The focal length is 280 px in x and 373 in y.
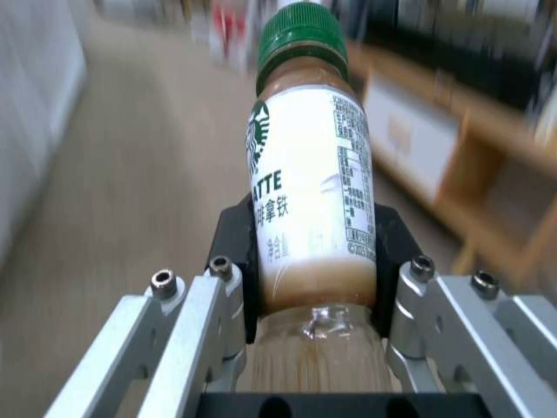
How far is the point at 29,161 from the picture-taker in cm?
64.2

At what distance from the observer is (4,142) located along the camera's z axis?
0.57 metres

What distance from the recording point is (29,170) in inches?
25.12

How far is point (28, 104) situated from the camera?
0.68 meters
